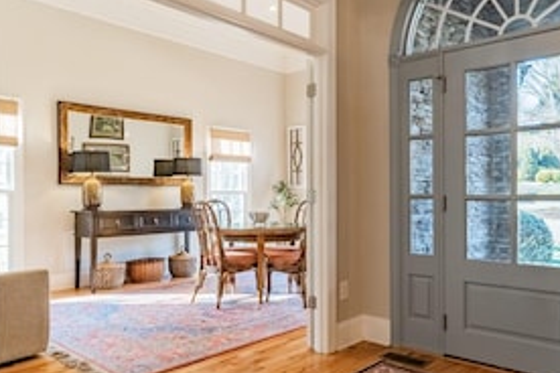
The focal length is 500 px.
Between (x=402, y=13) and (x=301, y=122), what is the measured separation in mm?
4920

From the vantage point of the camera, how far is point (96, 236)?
588 centimetres

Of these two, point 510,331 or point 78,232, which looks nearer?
point 510,331

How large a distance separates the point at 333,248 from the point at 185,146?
410 cm

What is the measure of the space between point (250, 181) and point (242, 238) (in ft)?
9.87

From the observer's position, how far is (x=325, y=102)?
332 cm

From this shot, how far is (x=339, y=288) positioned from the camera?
340cm

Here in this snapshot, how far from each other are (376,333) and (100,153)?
3.99 metres

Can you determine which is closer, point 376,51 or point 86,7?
point 376,51

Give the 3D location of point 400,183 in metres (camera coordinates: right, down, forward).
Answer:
(0.85, -0.02, 3.34)

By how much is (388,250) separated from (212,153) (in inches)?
171

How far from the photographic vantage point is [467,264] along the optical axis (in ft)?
9.83

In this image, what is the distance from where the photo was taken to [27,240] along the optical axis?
5845 mm

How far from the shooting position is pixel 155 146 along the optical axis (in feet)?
22.1

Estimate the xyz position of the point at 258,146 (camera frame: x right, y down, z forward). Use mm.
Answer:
(-266, -604, 7910)

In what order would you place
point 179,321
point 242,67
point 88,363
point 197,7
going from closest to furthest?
point 197,7 → point 88,363 → point 179,321 → point 242,67

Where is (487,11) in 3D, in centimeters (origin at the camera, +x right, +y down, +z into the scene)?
(131, -109, 296)

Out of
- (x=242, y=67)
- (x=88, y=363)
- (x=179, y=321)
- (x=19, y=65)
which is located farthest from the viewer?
(x=242, y=67)

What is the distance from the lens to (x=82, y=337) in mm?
3898

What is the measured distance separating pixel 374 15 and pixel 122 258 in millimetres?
4496

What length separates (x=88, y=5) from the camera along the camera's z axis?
6.03m

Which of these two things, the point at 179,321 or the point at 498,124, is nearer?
the point at 498,124

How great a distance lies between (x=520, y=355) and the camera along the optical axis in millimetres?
2741
